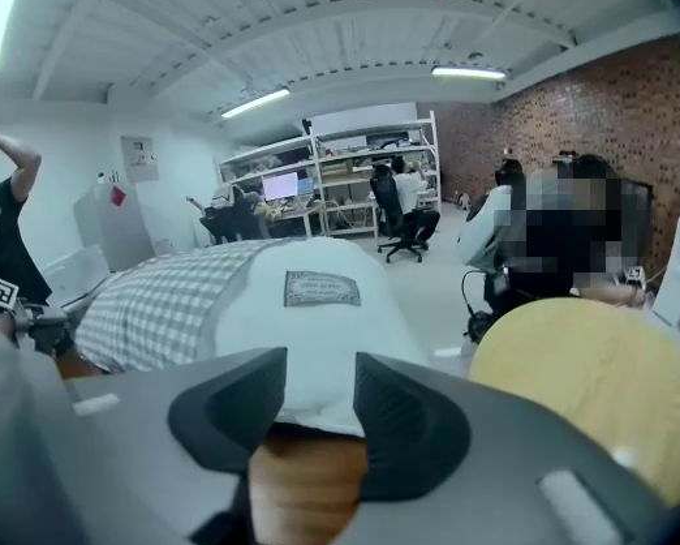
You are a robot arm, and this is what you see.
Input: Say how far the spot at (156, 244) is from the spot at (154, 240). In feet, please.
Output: 0.2 feet or so.
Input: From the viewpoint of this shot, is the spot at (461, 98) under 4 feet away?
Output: no
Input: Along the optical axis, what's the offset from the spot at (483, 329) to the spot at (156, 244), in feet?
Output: Roughly 2.7 feet farther from the camera.
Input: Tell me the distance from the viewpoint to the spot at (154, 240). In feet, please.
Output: About 5.9 feet.
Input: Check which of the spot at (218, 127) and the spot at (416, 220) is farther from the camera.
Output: The spot at (218, 127) is further away.
